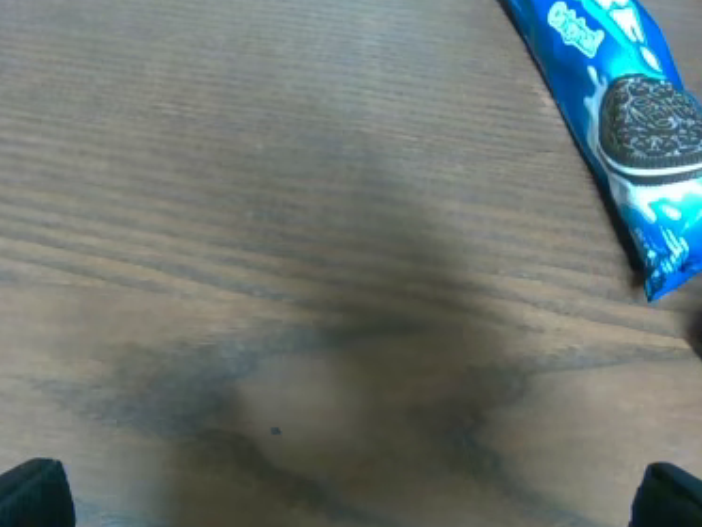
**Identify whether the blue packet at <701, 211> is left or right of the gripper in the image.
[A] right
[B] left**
A

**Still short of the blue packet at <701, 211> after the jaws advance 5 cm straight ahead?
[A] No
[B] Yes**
B

